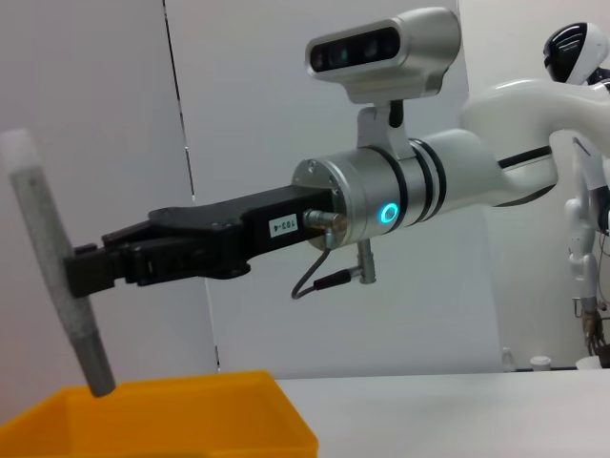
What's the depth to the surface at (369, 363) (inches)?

The surface at (369, 363) sits about 31.5 in away.

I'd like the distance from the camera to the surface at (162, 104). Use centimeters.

That's 80.1 cm.

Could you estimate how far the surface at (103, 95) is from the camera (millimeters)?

683 mm from the camera.

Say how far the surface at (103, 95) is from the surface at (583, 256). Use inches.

approx 78.6 in

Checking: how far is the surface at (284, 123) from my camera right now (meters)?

I'd estimate 0.799 m.

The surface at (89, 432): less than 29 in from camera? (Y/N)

Y.

